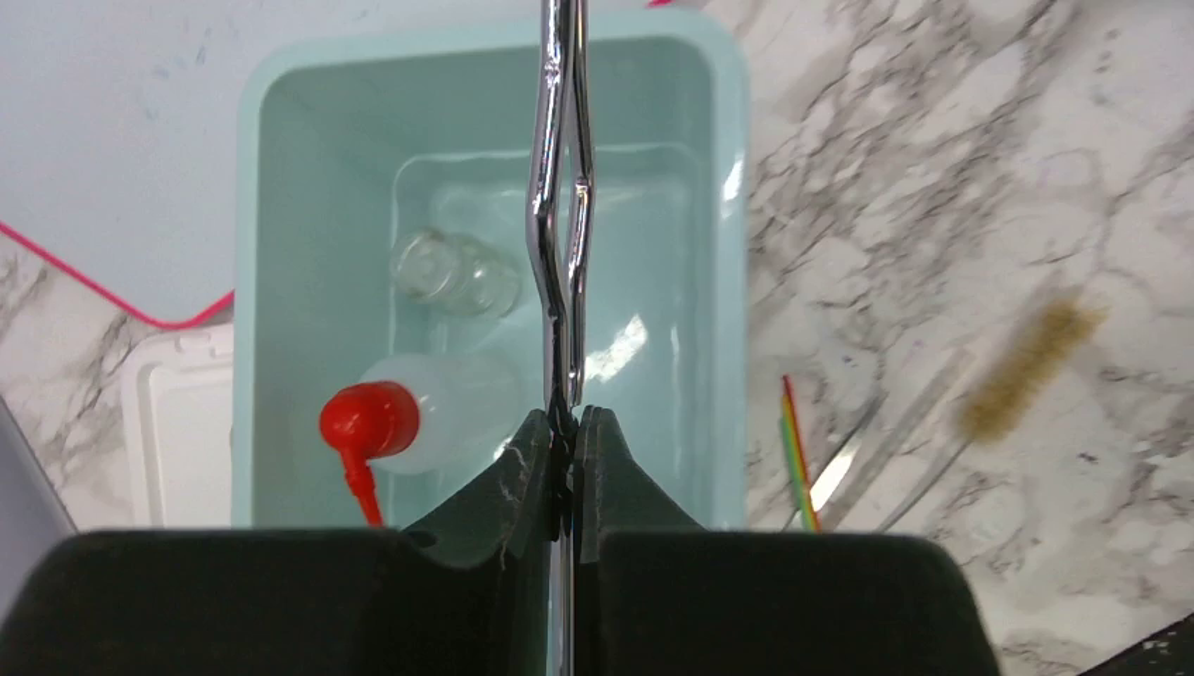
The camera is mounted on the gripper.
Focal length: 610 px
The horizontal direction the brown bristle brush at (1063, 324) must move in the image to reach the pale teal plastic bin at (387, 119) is left.
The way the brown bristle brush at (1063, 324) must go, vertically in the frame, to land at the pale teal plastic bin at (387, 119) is up.
